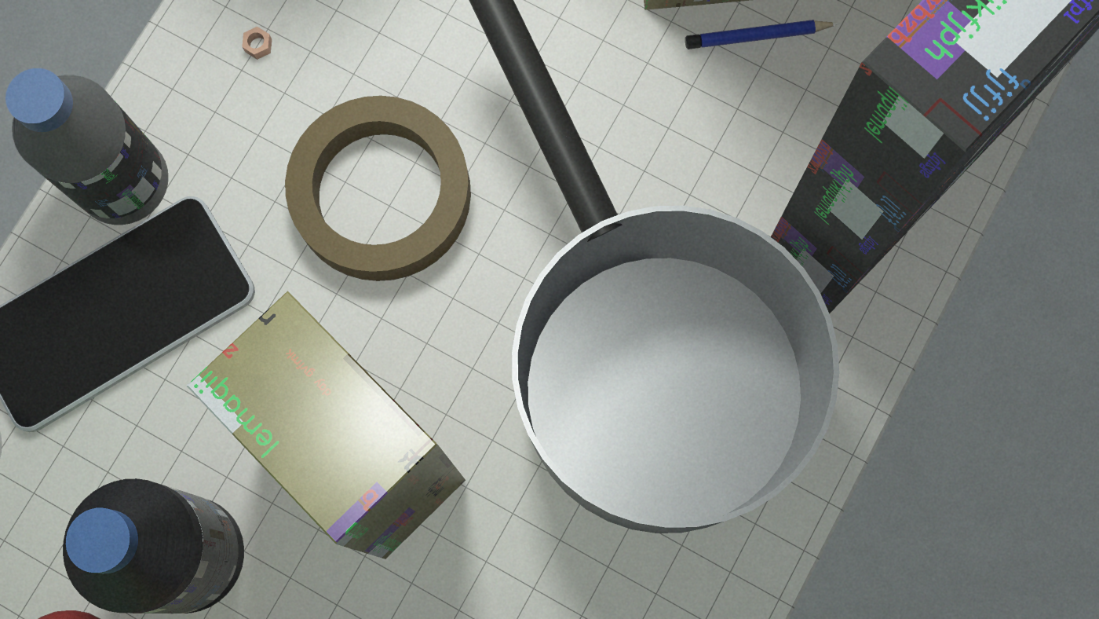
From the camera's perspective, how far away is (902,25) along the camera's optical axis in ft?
1.776

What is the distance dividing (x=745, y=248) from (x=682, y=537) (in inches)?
6.69

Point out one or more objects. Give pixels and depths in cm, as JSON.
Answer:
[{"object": "box", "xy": [326, 430], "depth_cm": 64.4}, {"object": "bottle", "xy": [151, 549], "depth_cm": 67.8}]

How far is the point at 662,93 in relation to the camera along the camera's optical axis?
2.824ft

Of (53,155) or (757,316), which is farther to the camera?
(757,316)

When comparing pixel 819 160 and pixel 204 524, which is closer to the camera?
pixel 819 160

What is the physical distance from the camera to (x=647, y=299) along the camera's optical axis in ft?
2.721

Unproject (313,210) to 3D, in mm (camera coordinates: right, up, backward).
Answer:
(-138, 58, -823)

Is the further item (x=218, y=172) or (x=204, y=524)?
(x=218, y=172)

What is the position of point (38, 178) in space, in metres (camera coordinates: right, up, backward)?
(-0.650, 0.166, -1.783)

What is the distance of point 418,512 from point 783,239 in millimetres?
249

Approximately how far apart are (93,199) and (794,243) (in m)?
0.394

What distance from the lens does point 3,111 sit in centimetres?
180.3

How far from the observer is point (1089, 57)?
1795 mm

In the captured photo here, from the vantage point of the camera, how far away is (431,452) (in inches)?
25.46

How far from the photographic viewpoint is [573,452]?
81.1 cm

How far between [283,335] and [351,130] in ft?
0.724

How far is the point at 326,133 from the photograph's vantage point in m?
0.833
